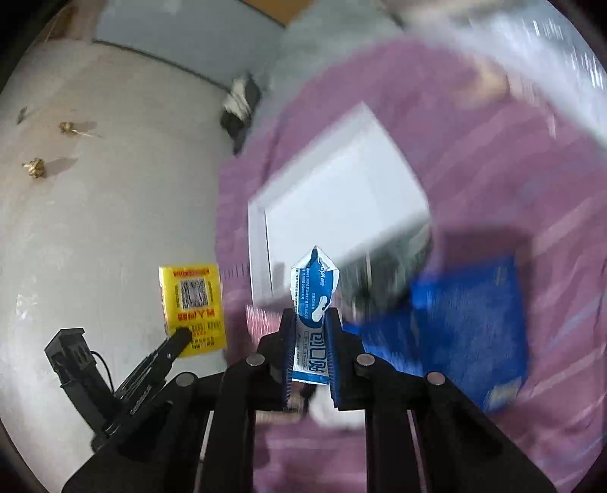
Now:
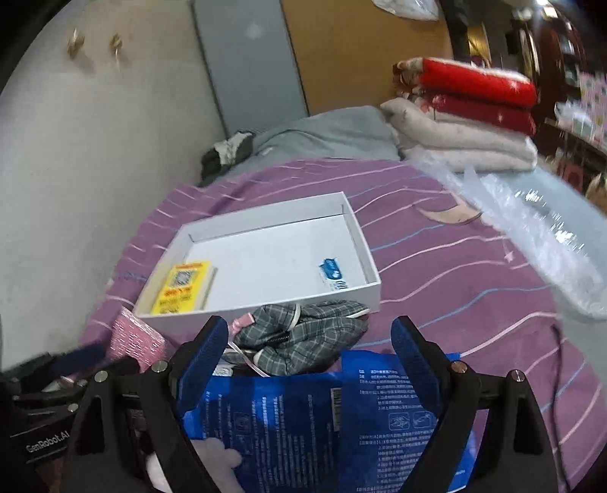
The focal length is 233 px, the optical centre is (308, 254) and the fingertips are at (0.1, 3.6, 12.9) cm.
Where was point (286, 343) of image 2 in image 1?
[370, 293]
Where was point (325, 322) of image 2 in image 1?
[393, 266]
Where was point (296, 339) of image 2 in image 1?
[376, 288]
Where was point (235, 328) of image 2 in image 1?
[333, 296]
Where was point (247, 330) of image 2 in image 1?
[343, 297]
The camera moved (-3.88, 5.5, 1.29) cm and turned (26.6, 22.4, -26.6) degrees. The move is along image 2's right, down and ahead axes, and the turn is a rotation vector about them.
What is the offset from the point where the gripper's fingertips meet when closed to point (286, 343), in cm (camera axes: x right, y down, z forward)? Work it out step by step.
Match in image 1: (370, 293)
Lens distortion: small
Without the rotation = (370, 293) rotated by (-26.6, -22.4, 26.6) degrees = (223, 428)
Parallax in y = 428 - 343 = 85 px
Pixels from centre = 428 - 254 = 174 px
Depth = (focal length * move down - pixels from centre * move ahead) / parallax = (233 * 5.5 - 174 * 1.29) / 85 = (1281.5 - 224.46) / 85 = 1057.04 / 85 = 12.4 cm
Right of the camera: about -1.2 cm
Down from the camera: about 5.0 cm
From the fingertips = (right, down, depth) - fingertips = (-1.2, 5.0, 12.4) - (0.1, 3.6, 12.9) = (-1.3, 1.4, -0.5) cm
Is that point where the fingertips would close? maybe
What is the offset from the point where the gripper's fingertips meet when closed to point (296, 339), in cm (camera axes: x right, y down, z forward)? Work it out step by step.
Match in image 1: (376, 288)
Lens distortion: small
Without the rotation = (376, 288) rotated by (-26.6, -22.4, 26.6) degrees = (233, 423)
Parallax in y = 423 - 339 = 84 px
Pixels from centre = 423 - 254 = 169 px
Depth = (focal length * move down - pixels from centre * move ahead) / parallax = (233 * 5.5 - 169 * 1.29) / 84 = (1281.5 - 218.01) / 84 = 1063.49 / 84 = 12.7 cm
Right of the camera: about -0.7 cm
Down from the camera: about 4.8 cm
From the fingertips = (right, down, depth) - fingertips = (-0.7, 4.8, 12.7) - (0.1, 3.6, 12.9) = (-0.8, 1.2, -0.2) cm
Is that point where the fingertips would close? maybe
